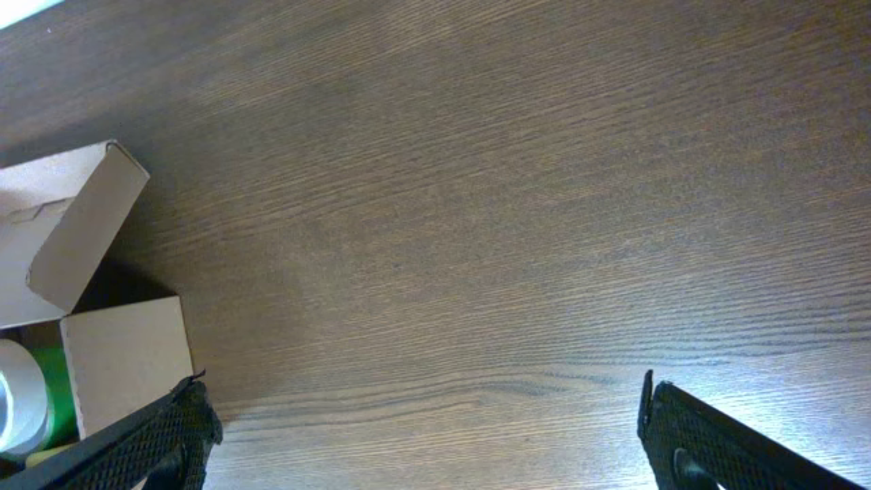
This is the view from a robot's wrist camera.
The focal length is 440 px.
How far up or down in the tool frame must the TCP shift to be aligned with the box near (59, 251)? down by 5.3cm
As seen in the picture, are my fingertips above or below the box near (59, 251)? below
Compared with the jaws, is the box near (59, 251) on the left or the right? left
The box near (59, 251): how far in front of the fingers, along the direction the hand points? roughly 18.6cm
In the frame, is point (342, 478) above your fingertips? no
